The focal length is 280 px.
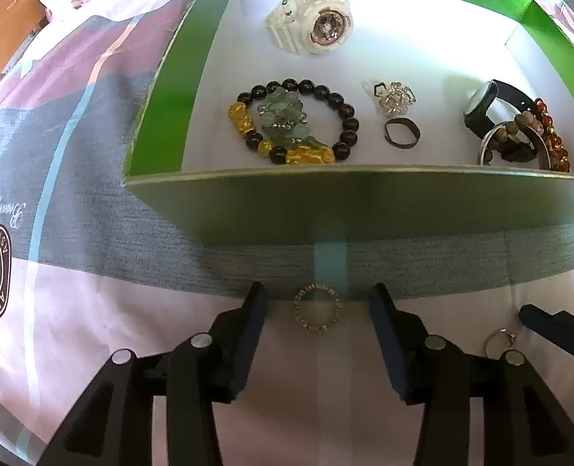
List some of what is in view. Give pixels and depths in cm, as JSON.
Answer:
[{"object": "pink-and-grey patchwork bedsheet", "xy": [90, 184], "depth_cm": 14.9}]

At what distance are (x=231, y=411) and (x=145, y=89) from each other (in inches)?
8.35

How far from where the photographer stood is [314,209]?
0.283ft

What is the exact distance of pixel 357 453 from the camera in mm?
101

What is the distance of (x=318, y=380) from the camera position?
114 millimetres

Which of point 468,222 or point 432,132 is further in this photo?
point 432,132

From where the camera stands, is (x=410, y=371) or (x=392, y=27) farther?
(x=392, y=27)

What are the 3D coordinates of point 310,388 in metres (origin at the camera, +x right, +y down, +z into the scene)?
(0.009, 0.071, 0.113)

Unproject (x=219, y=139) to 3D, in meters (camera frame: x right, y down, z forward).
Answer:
(-0.039, -0.052, 0.149)

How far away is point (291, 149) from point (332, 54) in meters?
0.094

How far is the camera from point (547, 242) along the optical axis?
121 millimetres

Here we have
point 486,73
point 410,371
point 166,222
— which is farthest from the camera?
point 486,73

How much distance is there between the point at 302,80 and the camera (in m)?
0.161

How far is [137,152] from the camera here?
2.77 inches

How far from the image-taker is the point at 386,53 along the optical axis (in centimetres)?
16.6

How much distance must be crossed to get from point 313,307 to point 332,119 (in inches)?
4.10

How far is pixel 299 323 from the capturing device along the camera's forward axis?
0.400 ft

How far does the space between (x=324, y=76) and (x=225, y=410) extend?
20.0 centimetres
